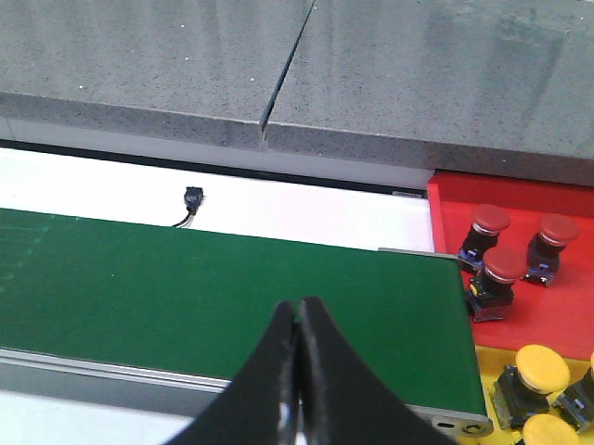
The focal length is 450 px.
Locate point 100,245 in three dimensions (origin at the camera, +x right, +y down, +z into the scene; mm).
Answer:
(-188, 30, 430)

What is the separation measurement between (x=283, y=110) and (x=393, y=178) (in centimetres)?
16.7

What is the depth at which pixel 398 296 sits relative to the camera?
0.396m

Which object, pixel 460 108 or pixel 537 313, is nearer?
pixel 537 313

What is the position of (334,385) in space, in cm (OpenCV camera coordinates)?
(0.6, 2.8, 7.5)

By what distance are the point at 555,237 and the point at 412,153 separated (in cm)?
18.0

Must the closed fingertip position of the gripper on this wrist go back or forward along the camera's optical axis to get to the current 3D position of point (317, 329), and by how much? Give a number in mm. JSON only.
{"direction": "back", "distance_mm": 22}

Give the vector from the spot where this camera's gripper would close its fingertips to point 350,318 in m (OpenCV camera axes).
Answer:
(0.041, 0.056, 0.262)

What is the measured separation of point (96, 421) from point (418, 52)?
2.126 ft

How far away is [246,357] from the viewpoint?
352mm

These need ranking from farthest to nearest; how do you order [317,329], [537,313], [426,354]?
[537,313]
[426,354]
[317,329]

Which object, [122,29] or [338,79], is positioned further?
[122,29]

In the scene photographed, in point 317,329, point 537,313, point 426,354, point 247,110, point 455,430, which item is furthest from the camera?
point 247,110

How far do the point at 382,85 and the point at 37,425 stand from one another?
546 millimetres

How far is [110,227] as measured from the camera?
448 mm

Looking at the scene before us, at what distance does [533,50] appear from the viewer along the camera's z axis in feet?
2.406

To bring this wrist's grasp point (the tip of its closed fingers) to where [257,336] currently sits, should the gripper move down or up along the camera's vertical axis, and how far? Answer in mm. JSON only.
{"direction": "down", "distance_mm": 68}

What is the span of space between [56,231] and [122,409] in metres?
0.179

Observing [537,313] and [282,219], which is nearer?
[537,313]

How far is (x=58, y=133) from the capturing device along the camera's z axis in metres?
0.634

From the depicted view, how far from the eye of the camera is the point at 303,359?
88 millimetres

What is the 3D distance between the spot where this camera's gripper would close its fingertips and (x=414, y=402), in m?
0.249

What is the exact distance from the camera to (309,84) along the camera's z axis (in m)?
0.627

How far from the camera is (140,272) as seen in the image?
0.409m

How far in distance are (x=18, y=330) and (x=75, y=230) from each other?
111mm

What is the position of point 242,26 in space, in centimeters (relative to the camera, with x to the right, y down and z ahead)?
(-9.8, -31.6, 77.5)

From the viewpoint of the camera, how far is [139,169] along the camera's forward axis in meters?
0.633
